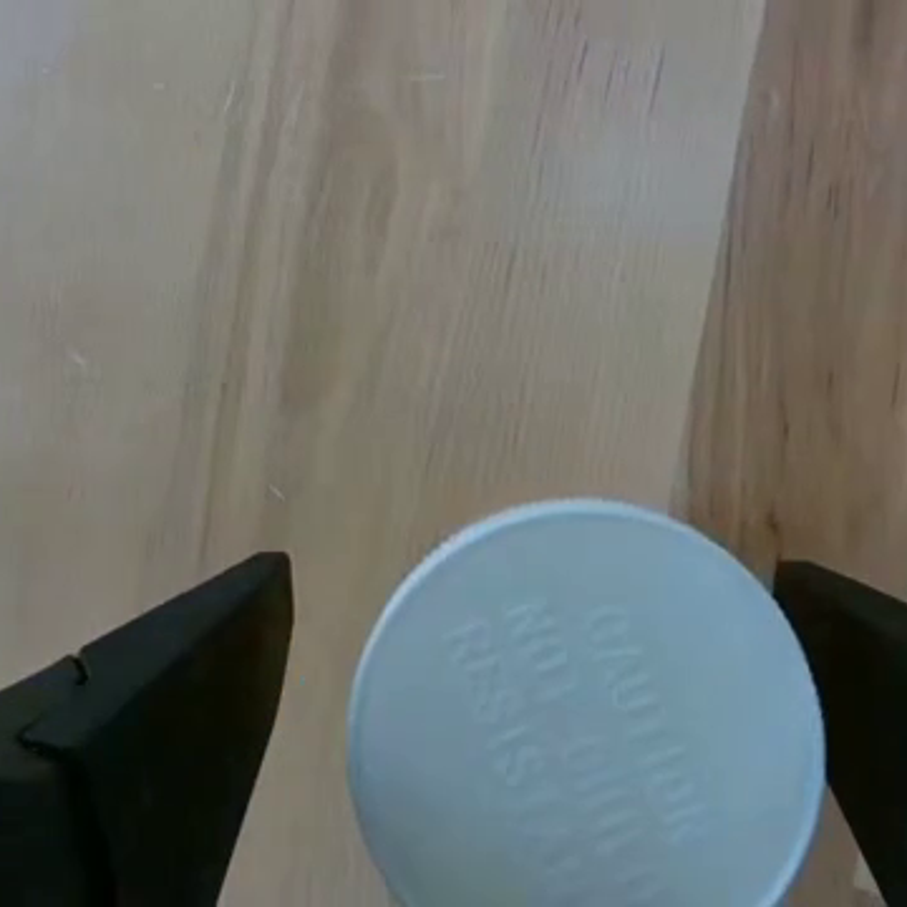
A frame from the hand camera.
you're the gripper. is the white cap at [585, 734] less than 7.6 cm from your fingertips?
Yes

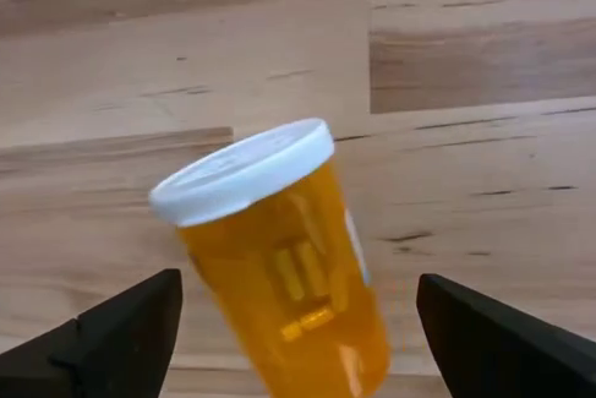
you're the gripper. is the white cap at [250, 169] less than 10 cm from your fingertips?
Yes

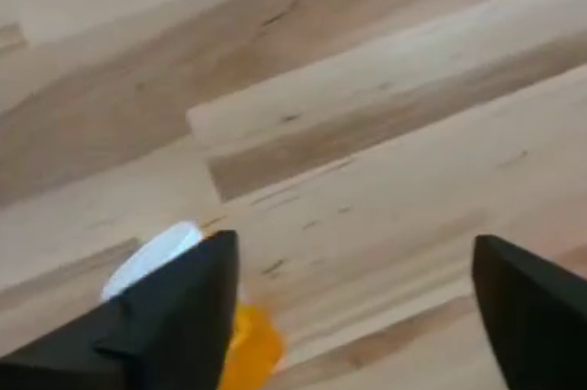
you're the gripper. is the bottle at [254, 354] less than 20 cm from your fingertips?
Yes

